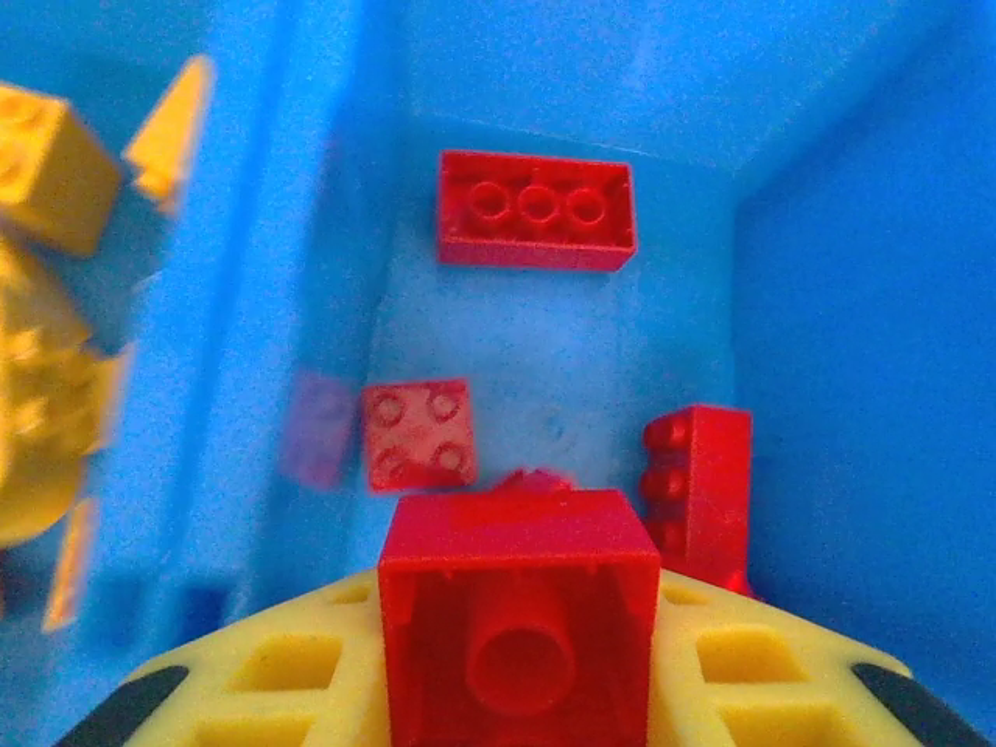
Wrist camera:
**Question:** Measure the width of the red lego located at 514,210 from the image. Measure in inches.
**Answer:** 1.4

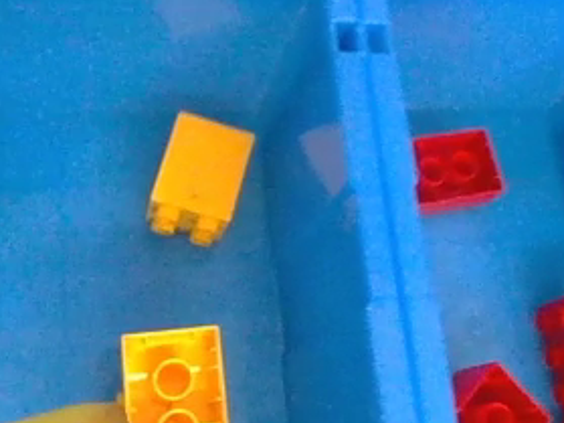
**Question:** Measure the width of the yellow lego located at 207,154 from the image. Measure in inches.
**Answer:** 1.2

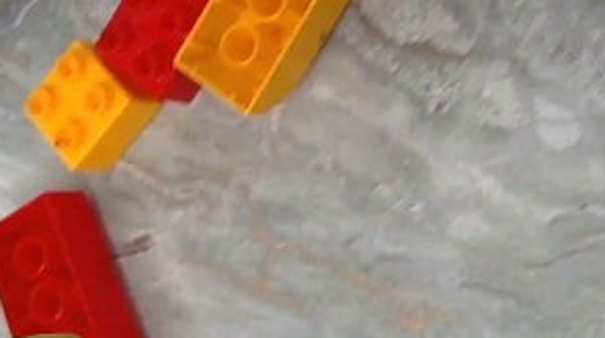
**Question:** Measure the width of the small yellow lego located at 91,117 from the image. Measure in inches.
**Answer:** 1.4

